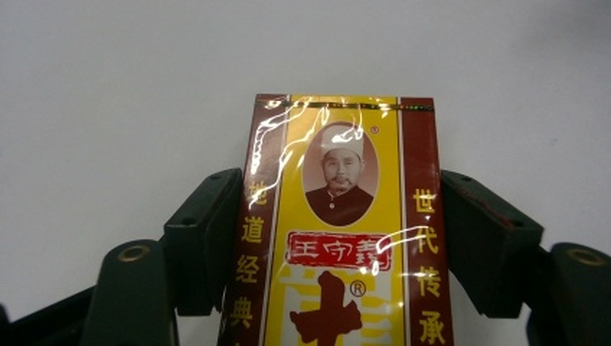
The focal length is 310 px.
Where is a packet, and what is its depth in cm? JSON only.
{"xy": [337, 281], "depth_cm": 7.3}
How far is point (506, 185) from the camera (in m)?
0.112
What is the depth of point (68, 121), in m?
0.144
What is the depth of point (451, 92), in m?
0.128
